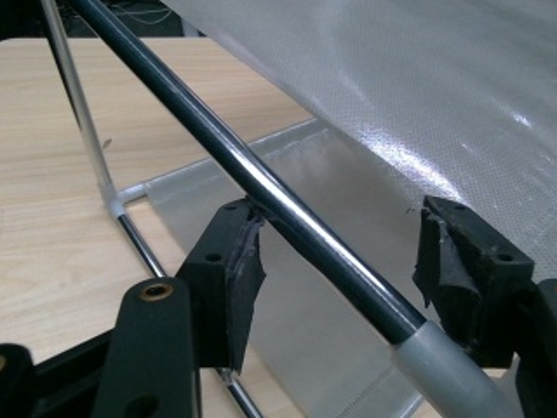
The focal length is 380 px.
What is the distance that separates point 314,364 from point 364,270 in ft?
0.63

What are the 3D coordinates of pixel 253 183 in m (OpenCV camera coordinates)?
(-0.006, -0.006, 0.097)

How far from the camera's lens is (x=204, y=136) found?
0.11m

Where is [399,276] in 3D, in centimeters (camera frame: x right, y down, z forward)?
(10.2, 5.6, 31.1)

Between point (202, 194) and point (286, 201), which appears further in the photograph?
point (202, 194)

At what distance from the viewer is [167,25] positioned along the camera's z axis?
1.96 metres

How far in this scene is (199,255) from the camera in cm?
7.7

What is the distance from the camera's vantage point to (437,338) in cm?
7.6

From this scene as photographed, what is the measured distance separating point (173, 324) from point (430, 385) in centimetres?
5.2

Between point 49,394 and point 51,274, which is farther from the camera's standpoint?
point 51,274

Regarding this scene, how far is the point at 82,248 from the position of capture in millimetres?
298

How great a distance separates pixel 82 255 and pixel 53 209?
5.5cm

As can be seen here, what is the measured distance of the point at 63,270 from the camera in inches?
11.17

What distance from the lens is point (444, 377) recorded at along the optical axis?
0.238ft

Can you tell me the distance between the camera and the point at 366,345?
0.27 metres

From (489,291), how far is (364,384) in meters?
0.21

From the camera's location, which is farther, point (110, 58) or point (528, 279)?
point (110, 58)

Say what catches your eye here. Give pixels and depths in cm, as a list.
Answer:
- dark top rod [202,131]: 10.7 cm
